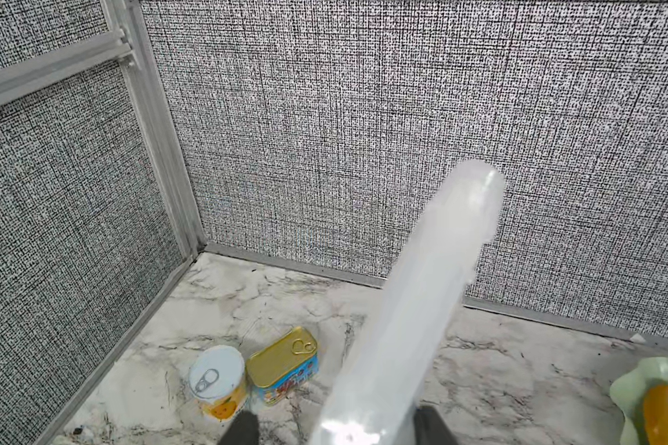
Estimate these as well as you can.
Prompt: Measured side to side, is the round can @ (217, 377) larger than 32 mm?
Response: yes

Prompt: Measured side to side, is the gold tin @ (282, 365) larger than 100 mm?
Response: no

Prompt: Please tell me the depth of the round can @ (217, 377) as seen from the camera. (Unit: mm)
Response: 516 mm

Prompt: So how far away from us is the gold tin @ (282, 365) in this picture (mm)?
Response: 540 mm

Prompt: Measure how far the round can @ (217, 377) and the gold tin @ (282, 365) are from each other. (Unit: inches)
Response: 3 in

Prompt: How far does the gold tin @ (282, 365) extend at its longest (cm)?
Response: 10 cm

